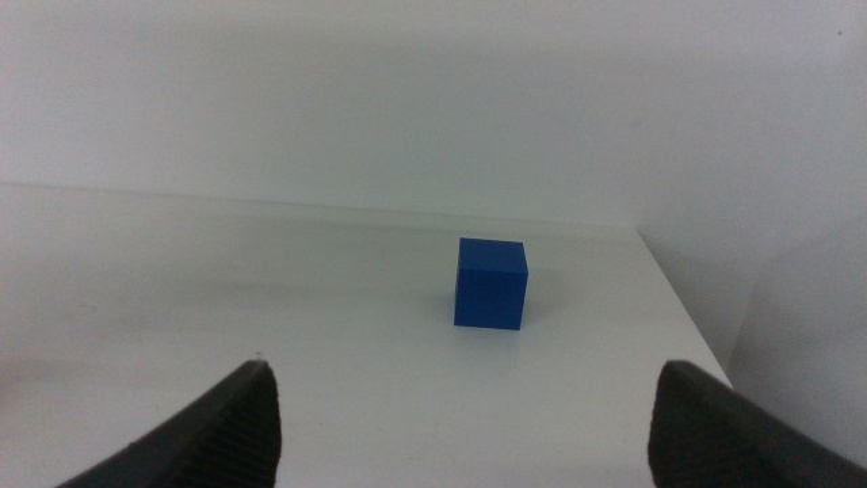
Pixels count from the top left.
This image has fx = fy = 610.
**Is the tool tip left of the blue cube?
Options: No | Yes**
Yes

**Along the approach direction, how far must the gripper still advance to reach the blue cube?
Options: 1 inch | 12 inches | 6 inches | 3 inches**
12 inches

